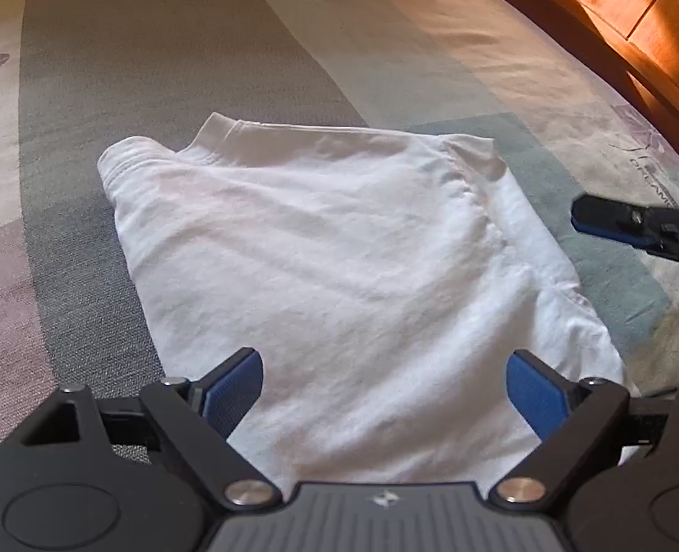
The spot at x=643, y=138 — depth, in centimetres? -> Approximately 50.5 centimetres
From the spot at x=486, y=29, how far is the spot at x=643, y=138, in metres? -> Approximately 0.261 metres
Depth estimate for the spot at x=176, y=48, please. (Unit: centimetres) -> Approximately 32.4 centimetres
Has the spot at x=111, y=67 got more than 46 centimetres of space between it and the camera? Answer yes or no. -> No
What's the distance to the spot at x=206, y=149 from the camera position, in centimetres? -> Approximately 26.2 centimetres
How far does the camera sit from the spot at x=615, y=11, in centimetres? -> Approximately 54.5 centimetres
